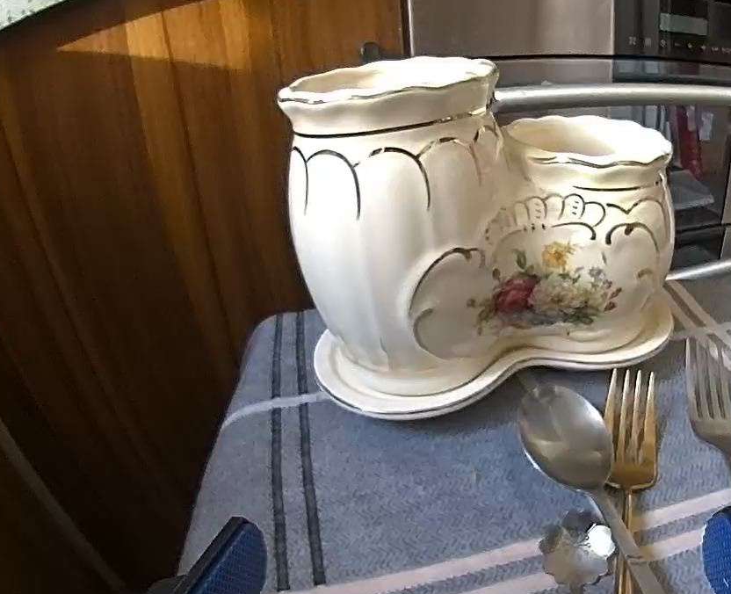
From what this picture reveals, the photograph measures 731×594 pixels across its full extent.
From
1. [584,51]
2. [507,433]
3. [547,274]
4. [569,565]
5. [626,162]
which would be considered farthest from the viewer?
[584,51]

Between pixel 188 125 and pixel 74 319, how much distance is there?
197 millimetres

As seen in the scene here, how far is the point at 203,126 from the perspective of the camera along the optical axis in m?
0.406

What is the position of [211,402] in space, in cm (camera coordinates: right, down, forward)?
(-15.7, 9.9, 51.9)

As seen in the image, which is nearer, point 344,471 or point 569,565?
point 569,565

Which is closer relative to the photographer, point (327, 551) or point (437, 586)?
point (437, 586)

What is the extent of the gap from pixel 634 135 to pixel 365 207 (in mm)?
140

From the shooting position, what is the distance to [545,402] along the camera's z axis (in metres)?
0.213

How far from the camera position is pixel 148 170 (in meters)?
0.410

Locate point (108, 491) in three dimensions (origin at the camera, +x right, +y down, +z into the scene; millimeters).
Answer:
(-298, 200, 530)

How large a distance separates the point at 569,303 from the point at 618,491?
0.272ft

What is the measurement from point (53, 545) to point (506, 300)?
0.584m

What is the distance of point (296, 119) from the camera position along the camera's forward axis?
19.2 centimetres

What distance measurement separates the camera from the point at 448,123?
0.180m

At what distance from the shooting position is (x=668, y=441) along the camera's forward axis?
0.686 ft

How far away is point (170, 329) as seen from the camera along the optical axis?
475 millimetres

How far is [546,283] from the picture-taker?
8.46 inches

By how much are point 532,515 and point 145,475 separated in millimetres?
473

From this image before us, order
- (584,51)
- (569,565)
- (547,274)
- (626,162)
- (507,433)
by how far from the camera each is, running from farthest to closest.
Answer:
1. (584,51)
2. (507,433)
3. (547,274)
4. (626,162)
5. (569,565)

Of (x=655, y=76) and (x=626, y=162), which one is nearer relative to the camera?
(x=626, y=162)

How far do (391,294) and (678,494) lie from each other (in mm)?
143

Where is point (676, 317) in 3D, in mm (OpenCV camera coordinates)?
(186, 9, 287)

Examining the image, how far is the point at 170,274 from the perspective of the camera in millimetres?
454
